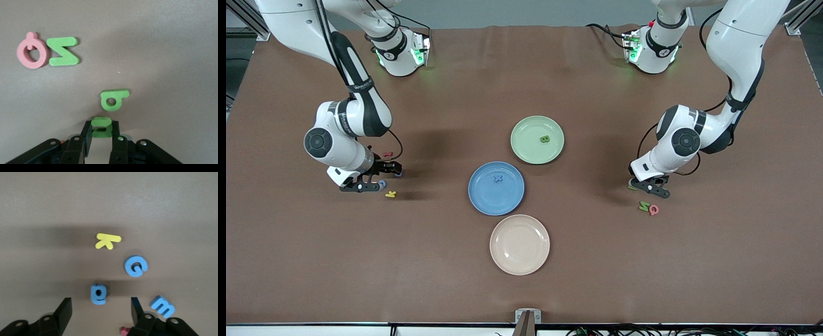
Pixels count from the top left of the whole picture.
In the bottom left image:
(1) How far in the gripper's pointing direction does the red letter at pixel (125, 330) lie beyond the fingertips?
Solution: Approx. 5 centimeters
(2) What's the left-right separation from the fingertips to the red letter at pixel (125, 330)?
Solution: Right: 4 centimeters
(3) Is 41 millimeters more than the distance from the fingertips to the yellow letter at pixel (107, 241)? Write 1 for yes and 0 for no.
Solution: 0
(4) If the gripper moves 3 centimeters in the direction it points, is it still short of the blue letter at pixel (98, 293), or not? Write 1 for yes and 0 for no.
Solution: 1
